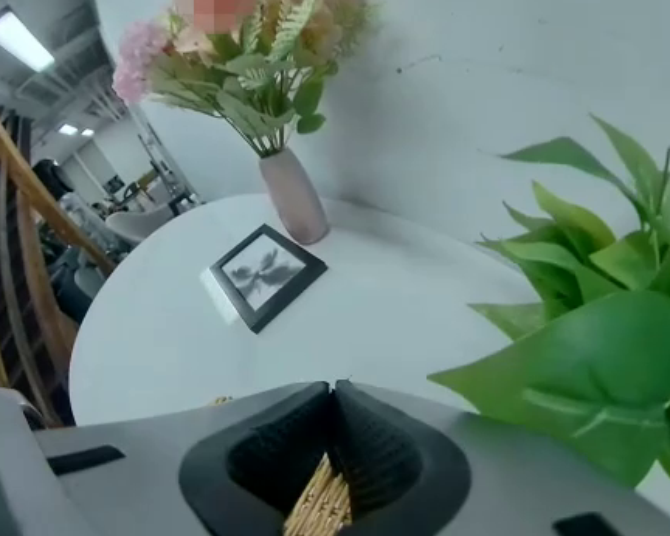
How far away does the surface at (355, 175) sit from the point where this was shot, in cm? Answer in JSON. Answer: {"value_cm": 31.5}
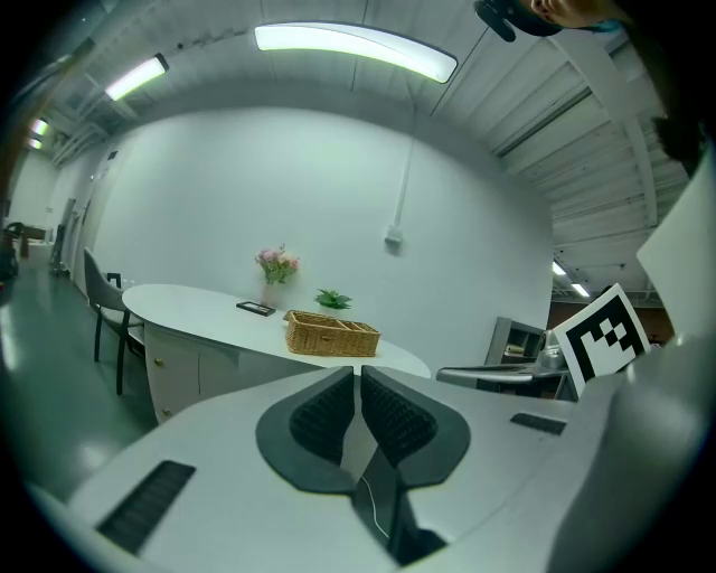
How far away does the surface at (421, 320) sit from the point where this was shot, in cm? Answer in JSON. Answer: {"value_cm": 108.7}
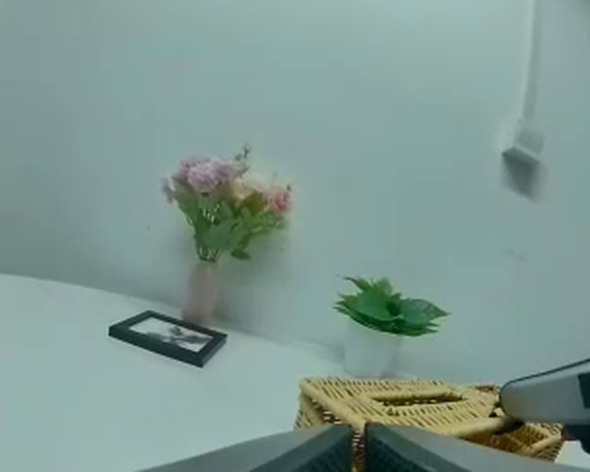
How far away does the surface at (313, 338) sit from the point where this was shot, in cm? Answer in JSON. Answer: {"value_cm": 62.2}
